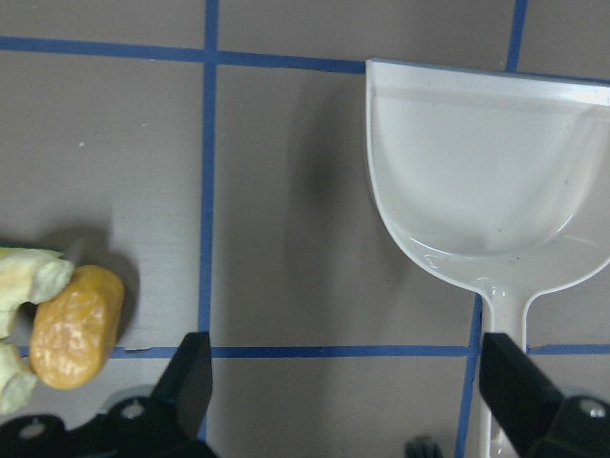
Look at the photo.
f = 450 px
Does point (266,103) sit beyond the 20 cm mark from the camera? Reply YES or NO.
YES.
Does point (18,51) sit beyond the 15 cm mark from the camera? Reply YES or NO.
YES.
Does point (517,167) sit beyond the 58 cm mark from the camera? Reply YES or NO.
NO.
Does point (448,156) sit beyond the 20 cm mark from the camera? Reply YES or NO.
YES.
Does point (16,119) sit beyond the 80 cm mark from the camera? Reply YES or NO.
NO.
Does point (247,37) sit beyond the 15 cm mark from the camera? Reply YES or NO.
YES.
